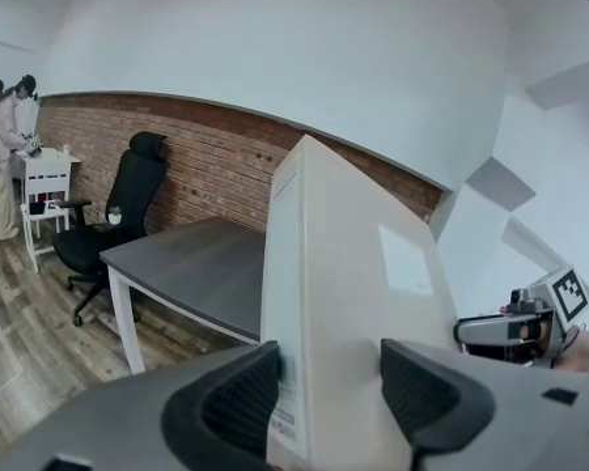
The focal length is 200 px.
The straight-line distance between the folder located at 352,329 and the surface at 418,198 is 1220 millimetres.
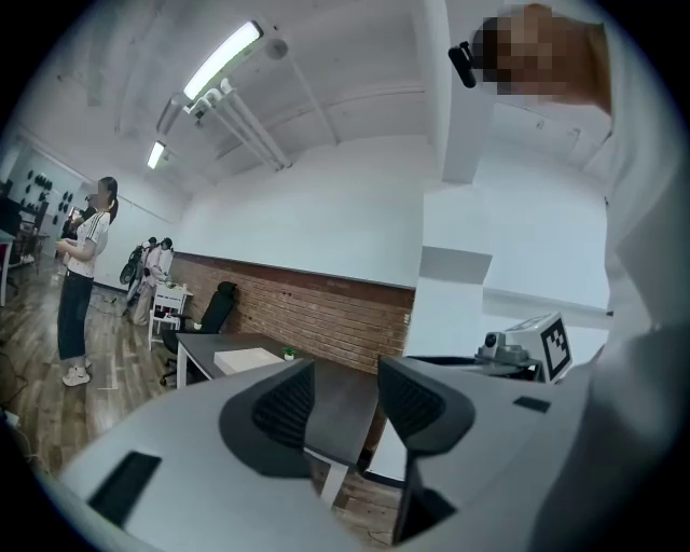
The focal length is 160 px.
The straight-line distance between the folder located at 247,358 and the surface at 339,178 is 1675 millimetres.
